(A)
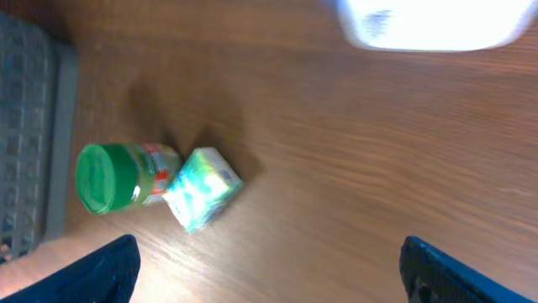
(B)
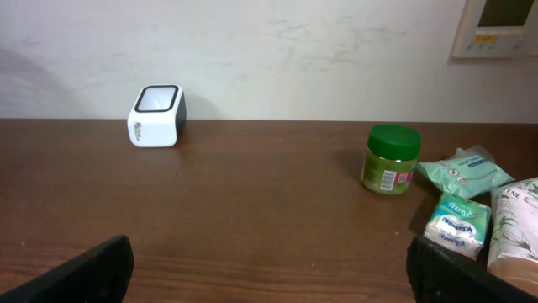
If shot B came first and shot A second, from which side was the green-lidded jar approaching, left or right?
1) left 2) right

2

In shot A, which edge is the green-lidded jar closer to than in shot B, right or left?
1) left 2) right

1

